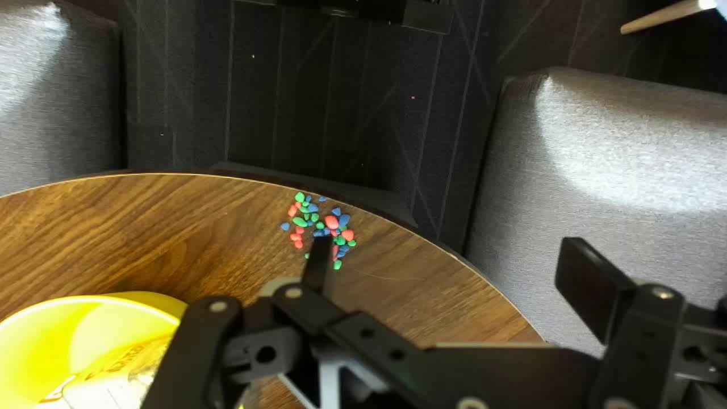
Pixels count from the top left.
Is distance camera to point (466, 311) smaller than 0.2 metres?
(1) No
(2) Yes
(1) No

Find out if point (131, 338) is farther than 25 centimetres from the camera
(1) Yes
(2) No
(1) Yes

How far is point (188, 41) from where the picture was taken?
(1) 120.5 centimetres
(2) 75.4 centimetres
(1) 120.5 centimetres

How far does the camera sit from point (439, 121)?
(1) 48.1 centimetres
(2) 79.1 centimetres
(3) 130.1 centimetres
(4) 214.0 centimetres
(3) 130.1 centimetres

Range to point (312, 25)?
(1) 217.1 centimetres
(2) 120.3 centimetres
(2) 120.3 centimetres

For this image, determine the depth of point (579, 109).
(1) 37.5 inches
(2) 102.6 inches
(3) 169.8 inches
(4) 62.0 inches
(1) 37.5 inches

